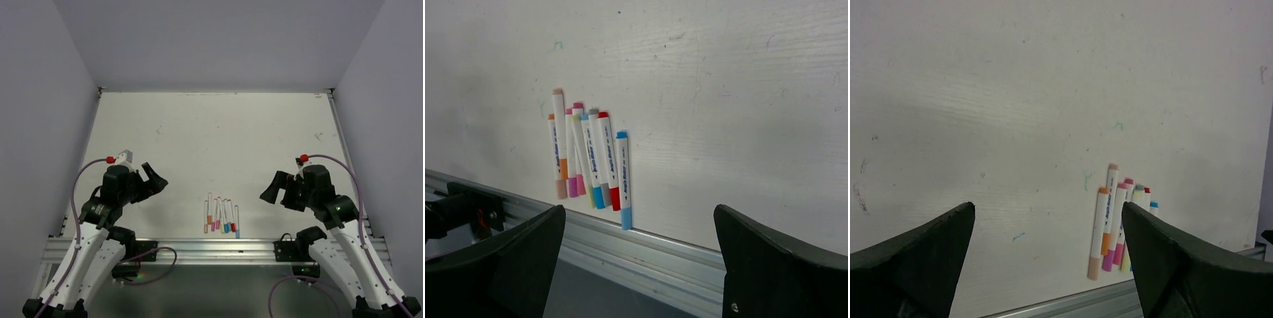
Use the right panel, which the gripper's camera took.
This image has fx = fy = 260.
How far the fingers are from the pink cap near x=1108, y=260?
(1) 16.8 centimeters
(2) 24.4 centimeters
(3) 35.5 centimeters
2
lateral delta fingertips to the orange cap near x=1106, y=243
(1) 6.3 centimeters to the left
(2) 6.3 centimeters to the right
2
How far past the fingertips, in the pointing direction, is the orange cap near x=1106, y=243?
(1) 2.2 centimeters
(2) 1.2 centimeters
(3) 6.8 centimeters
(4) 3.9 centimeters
3
